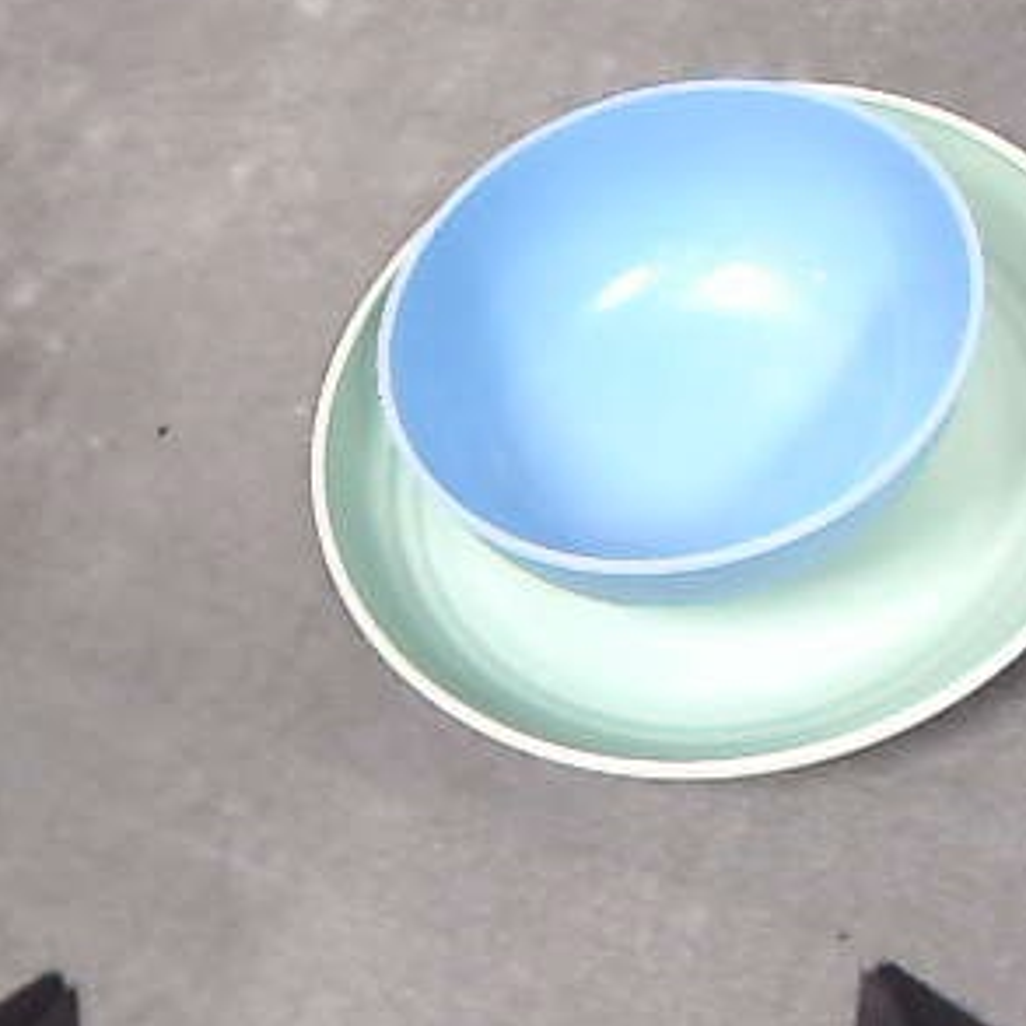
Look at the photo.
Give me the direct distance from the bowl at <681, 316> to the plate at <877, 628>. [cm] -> ~11.1 cm
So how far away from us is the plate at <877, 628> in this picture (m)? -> ~0.371 m
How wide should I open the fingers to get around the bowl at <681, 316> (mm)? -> ~132 mm
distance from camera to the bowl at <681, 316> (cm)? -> ~43.0 cm
